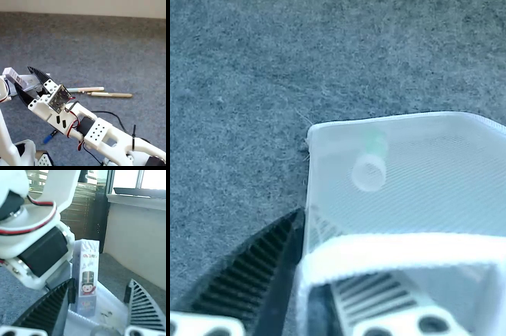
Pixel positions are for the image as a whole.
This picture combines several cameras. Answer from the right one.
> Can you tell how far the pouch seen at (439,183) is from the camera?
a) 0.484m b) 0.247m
b
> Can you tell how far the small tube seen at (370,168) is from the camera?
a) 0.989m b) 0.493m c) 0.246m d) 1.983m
c
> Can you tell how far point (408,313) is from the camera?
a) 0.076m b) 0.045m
a
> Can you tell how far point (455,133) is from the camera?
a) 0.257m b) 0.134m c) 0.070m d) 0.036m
a
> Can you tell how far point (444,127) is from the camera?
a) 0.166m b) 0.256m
b
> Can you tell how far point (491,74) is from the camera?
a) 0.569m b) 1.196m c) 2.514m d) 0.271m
d
